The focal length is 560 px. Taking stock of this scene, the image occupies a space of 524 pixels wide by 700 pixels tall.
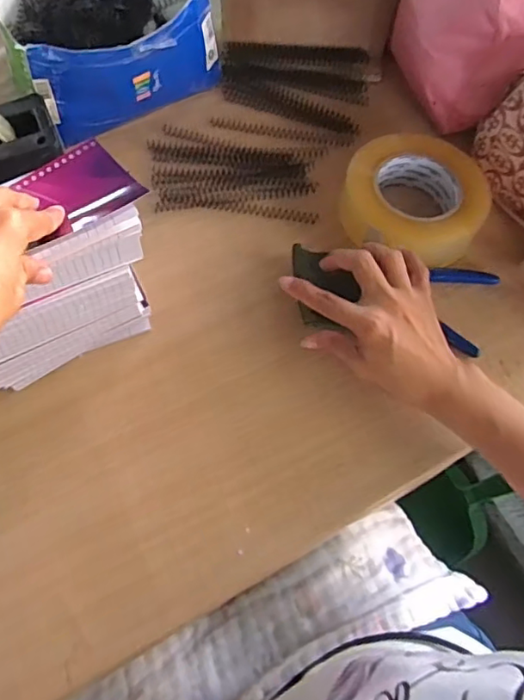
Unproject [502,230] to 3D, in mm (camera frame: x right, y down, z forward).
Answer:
(237, -122, 553)

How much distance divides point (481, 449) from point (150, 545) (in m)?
0.260

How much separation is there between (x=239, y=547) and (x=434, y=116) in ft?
1.557

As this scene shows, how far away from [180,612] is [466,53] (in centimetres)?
55.1

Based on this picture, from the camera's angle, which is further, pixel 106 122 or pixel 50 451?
pixel 106 122

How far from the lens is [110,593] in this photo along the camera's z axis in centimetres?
44.6

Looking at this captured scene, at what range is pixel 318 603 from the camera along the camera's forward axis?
59.0 centimetres

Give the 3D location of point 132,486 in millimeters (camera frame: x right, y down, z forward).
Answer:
(-105, 105, 468)

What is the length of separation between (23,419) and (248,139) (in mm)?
366

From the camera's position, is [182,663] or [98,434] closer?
[98,434]

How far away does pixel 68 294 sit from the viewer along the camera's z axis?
0.405 meters

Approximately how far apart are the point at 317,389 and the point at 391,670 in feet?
0.686

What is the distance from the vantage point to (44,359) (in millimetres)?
465

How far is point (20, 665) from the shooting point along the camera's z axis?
426 millimetres

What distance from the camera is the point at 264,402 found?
0.487 meters

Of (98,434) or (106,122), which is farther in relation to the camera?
(106,122)

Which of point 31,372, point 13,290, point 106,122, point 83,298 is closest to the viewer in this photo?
point 13,290

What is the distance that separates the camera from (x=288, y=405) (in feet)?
1.593

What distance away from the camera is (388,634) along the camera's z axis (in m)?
0.561

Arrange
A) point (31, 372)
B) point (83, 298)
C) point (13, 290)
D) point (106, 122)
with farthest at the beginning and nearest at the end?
point (106, 122) > point (31, 372) > point (83, 298) > point (13, 290)

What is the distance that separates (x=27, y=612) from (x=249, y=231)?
36.5 cm

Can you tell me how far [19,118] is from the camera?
0.490m

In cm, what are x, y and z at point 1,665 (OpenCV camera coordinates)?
(-18.2, 21.3, 42.4)
